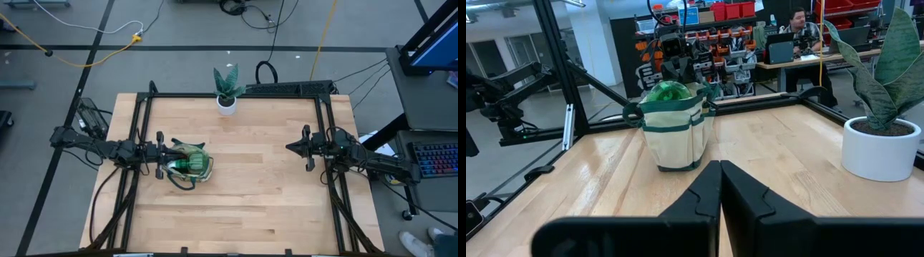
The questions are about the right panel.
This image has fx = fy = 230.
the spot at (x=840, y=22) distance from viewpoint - 433 centimetres
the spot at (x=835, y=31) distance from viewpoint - 35 centimetres
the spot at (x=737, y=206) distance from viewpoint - 8 centimetres
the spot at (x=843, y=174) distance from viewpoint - 38 centimetres
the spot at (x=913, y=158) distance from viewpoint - 34 centimetres
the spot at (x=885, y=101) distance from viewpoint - 33 centimetres
